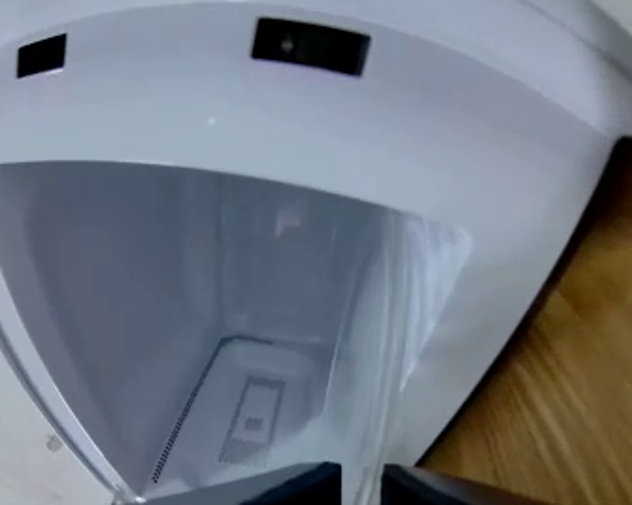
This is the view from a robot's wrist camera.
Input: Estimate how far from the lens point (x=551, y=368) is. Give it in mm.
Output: Depth: 68 millimetres.
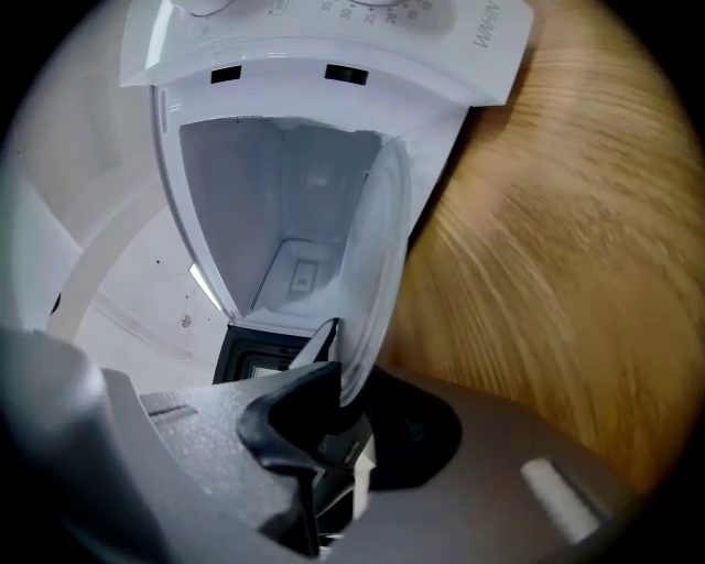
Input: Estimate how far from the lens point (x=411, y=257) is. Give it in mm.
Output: Depth: 169 millimetres.
